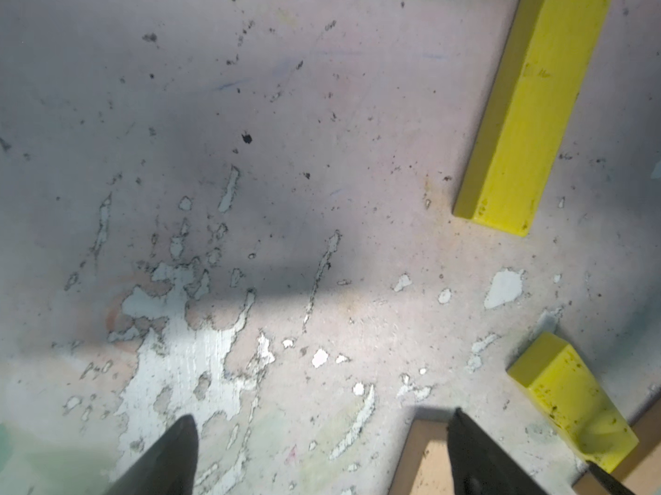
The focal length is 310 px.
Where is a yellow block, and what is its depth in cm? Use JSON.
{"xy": [563, 5], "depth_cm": 11.4}
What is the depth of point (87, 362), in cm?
11.8
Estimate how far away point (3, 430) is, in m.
0.117
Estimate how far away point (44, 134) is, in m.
0.101
